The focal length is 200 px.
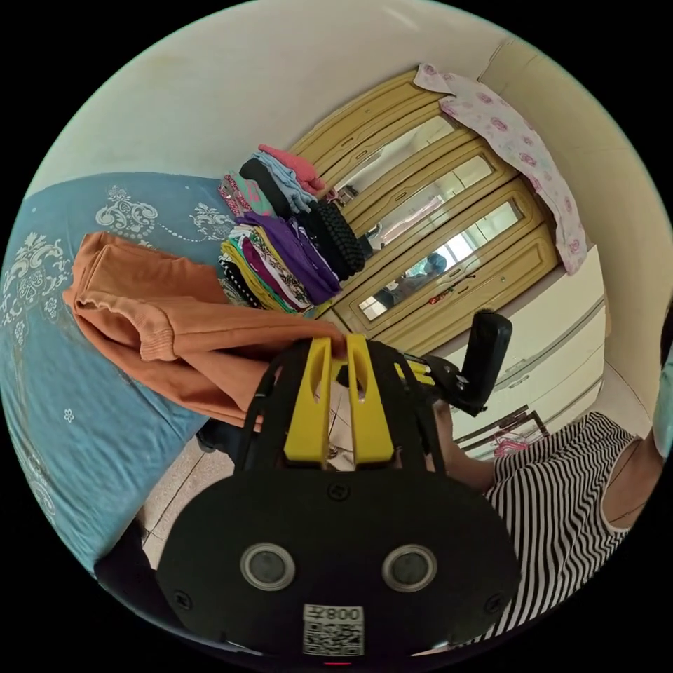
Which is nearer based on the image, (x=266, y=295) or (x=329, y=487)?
(x=329, y=487)

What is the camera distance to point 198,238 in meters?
0.788

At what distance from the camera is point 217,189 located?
1.106 metres

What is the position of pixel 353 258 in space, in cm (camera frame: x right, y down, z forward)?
(10.3, -56.4, 124.4)

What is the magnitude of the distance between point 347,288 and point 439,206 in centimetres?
126.0

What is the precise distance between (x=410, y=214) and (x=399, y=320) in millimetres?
1097

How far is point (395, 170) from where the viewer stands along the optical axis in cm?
137.2

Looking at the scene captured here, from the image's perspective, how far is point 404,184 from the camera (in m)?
1.425

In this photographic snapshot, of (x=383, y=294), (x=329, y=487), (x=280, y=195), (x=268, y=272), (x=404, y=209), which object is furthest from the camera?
(x=383, y=294)

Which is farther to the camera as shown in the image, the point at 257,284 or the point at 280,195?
the point at 280,195

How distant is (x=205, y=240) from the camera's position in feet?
2.704

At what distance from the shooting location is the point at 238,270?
32.67 inches

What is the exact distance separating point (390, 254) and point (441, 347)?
3.964ft

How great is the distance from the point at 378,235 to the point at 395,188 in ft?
1.630

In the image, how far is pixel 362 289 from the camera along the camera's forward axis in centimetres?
202.1

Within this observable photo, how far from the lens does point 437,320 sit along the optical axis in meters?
1.999

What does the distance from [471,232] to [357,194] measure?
1.195 meters

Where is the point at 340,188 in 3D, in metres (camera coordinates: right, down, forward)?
(0.020, -1.495, 1.565)

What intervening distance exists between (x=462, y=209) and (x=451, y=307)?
3.373ft

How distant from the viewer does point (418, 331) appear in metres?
2.099

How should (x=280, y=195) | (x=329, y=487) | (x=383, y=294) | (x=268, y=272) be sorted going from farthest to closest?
1. (x=383, y=294)
2. (x=280, y=195)
3. (x=268, y=272)
4. (x=329, y=487)

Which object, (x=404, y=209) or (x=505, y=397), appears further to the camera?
(x=505, y=397)

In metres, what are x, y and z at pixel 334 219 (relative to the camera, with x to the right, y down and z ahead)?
(-0.028, -0.816, 1.154)
